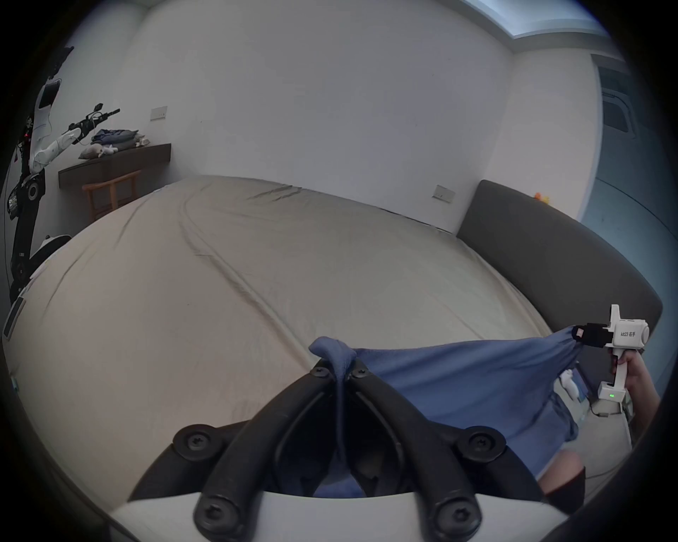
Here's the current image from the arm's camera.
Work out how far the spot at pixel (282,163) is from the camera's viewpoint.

Its depth is about 109.6 centimeters.

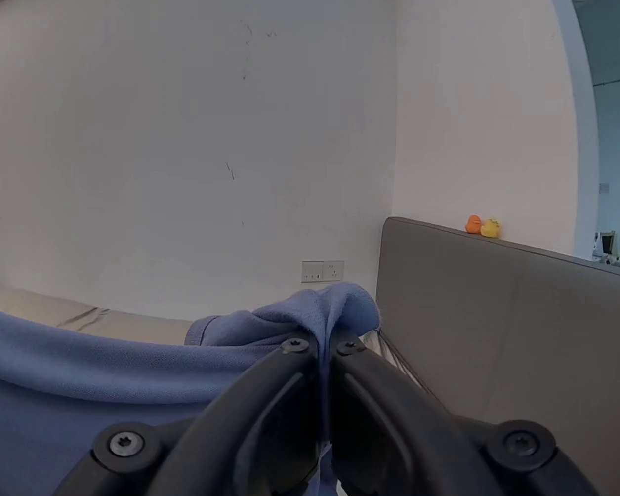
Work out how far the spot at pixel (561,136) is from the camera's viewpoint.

Its depth is about 35.3 centimeters.

